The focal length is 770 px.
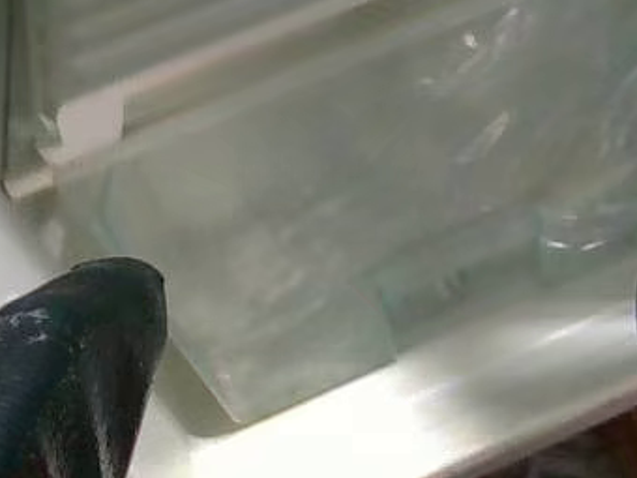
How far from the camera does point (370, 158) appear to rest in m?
0.386

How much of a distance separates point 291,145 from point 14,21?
0.553ft

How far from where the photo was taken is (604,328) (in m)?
0.467

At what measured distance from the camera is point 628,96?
1.363 ft

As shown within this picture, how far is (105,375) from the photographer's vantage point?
83 mm

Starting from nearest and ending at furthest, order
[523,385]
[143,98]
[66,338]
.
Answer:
[66,338], [143,98], [523,385]

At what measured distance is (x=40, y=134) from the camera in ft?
1.075

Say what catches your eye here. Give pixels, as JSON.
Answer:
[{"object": "clear crisper drawer", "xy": [411, 199]}]

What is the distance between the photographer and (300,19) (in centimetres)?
33.0

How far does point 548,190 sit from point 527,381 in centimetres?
11.6

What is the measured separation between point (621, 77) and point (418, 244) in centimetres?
14.2

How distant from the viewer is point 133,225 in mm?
363

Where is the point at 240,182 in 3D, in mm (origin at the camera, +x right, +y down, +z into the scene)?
(-37, -26, 369)

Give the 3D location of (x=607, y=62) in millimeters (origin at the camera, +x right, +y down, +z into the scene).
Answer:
(151, -92, 395)

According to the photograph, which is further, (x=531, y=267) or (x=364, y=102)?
(x=531, y=267)

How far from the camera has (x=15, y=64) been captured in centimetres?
37.5

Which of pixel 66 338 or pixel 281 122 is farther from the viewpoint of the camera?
pixel 281 122

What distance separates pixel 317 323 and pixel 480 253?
0.351ft
